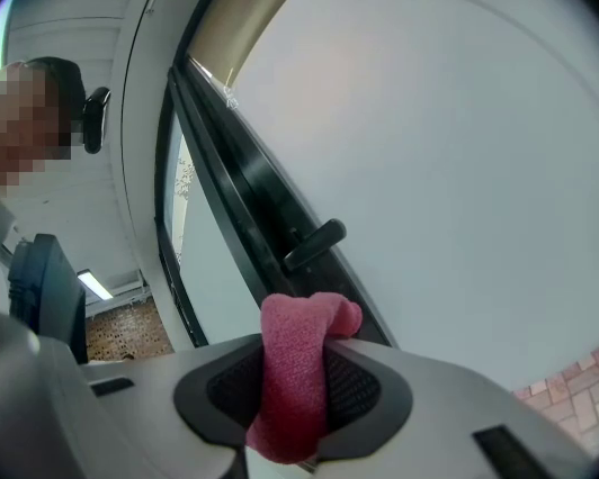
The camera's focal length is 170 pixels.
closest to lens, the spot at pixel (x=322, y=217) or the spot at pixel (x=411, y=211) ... the spot at pixel (x=411, y=211)
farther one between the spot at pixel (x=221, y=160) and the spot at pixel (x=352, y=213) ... the spot at pixel (x=221, y=160)
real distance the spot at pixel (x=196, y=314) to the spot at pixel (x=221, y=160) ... 167 cm
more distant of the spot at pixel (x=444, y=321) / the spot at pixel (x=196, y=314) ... the spot at pixel (x=196, y=314)
